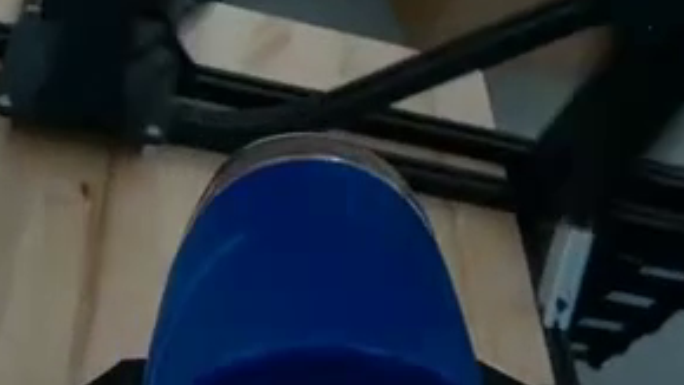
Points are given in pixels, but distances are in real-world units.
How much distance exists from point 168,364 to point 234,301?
0.011 meters

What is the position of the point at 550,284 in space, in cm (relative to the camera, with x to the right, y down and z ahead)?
(15.8, 7.2, 60.7)

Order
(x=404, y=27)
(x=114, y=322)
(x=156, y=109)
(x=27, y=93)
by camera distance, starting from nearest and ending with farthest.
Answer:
(x=114, y=322) → (x=27, y=93) → (x=156, y=109) → (x=404, y=27)

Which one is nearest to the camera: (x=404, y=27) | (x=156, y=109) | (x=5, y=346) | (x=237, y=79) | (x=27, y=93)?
(x=5, y=346)

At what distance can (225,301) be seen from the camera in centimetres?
8.3

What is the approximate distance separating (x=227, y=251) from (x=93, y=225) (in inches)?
17.56

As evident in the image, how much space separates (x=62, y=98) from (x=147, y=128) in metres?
0.064

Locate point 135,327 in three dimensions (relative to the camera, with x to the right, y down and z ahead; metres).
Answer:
(-0.131, 0.085, 0.468)

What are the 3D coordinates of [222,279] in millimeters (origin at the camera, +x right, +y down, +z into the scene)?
(-14, 10, 86)

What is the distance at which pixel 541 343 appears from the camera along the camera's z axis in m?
0.582

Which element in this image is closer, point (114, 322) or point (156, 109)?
point (114, 322)

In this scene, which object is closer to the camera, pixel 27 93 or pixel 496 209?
pixel 27 93

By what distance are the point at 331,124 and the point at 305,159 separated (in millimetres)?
476

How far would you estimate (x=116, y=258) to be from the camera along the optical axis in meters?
0.496

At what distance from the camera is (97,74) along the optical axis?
0.532m

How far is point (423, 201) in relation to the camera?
0.641 meters

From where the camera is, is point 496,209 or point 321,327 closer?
point 321,327

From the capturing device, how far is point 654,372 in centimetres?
184.0

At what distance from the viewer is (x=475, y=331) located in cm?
56.7

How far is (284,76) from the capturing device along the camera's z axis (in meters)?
0.681

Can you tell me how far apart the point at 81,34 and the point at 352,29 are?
1.821 metres

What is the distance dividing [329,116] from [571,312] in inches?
9.38

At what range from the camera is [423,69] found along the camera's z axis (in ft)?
1.803
